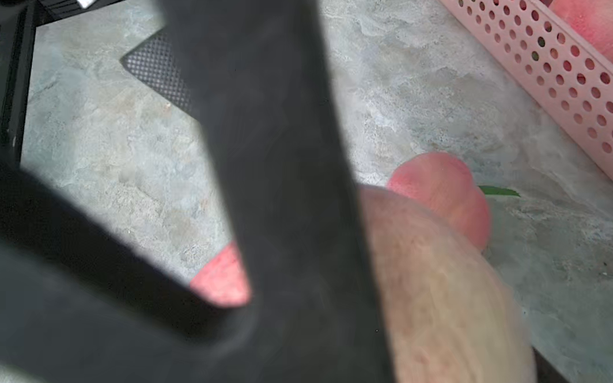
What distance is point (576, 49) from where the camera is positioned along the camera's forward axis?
0.271 meters

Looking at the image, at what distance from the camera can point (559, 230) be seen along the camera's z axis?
28.5 cm

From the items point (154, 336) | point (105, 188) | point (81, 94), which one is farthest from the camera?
point (81, 94)

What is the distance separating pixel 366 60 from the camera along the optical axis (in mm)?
385

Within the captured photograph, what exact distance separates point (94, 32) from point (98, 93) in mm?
100

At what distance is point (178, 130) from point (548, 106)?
0.337 meters

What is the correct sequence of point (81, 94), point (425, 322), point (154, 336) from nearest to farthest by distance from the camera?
point (154, 336) → point (425, 322) → point (81, 94)

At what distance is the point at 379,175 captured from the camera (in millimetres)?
326

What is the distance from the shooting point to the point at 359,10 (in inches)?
16.51

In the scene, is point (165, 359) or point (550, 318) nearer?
point (165, 359)

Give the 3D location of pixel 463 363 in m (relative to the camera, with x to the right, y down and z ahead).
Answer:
(0.026, 0.026, 0.066)

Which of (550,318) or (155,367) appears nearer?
(155,367)

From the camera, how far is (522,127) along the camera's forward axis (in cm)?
32.7

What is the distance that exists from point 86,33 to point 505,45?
0.465 metres

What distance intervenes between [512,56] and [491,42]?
0.088ft

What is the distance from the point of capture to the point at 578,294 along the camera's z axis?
0.266 metres

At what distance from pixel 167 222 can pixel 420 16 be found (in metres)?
0.323

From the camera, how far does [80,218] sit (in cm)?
4.1

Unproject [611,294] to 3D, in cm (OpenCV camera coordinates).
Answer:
(20.8, 6.4, 26.3)

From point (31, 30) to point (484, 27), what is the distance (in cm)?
52.3

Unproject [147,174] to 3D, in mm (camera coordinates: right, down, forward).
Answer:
(-140, -16, 355)

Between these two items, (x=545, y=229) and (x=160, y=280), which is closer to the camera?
(x=160, y=280)

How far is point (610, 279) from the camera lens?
267 millimetres
